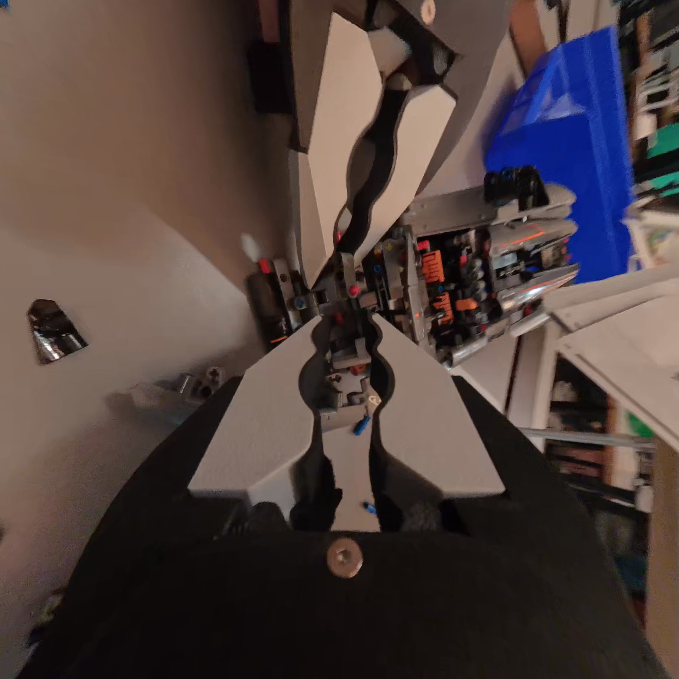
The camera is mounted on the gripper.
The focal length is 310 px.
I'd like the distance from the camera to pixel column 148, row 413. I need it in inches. It's roughly 5.6 inches from the lens.
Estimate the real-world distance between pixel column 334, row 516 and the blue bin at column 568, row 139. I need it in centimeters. About 40.0 centimeters, straight-line.
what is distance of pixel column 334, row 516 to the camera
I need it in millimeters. That's 191 millimeters.
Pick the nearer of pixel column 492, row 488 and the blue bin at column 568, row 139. Pixel column 492, row 488, I think.
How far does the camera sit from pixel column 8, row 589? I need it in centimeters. The depth is 11.1 centimeters.
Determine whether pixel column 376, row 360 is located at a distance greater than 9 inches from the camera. No
